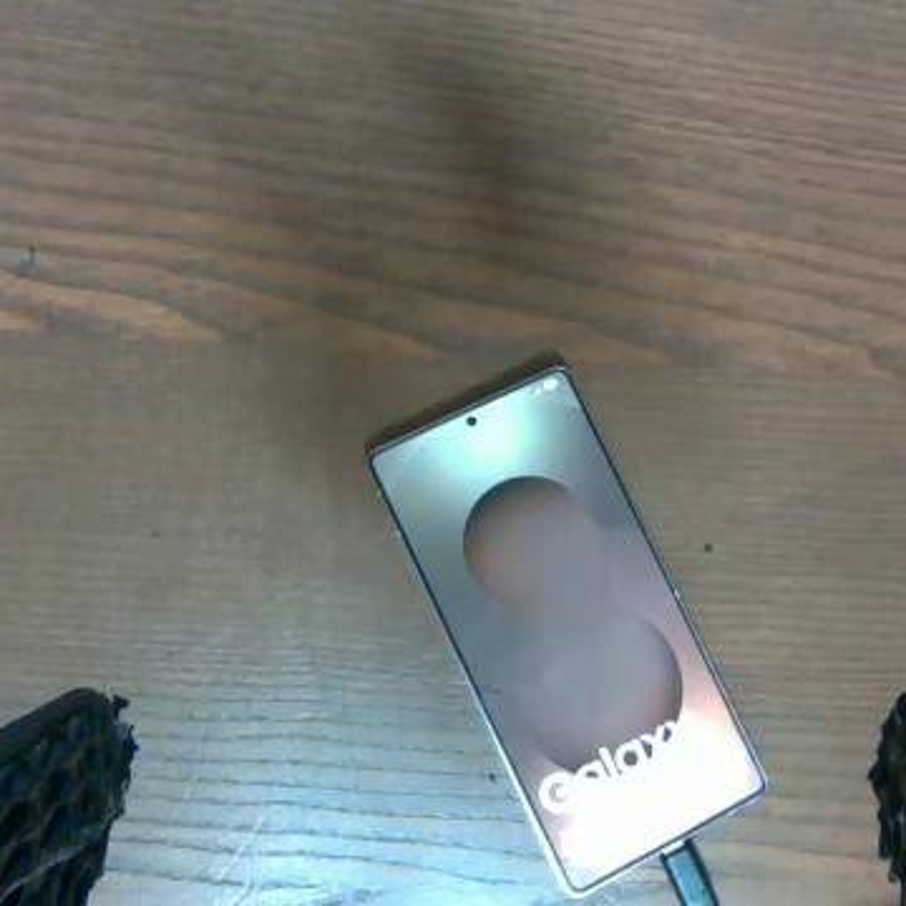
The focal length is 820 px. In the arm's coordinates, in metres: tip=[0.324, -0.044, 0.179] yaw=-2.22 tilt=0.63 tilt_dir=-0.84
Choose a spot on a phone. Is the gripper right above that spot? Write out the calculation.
Phone: pixel (595, 680)
Where the gripper would land: (427, 642)
Offset right in the picture ≈ 0.055 m
Offset up in the picture ≈ -0.012 m
Picture right, in the arm's axes = (cos(yaw), sin(yaw)) = (cos(-2.22), sin(-2.22)) = (-0.605, -0.797)
Picture up, in the arm's axes = (-sin(yaw), cos(yaw)) = (0.797, -0.605)
Move = offset right × picture right + offset up × picture up = 0.055 × (-0.605, -0.797) + (-0.012) × (0.797, -0.605) = (-0.043, -0.037) m
New position = tip + move = (0.324, -0.044) + (-0.043, -0.037) = (0.281, -0.081) m
Distance to move = √((-0.043)² + (-0.037)²) = 0.057 m
Lined up (within 0.02 m)? 0.057 ≥ 0.02, so no
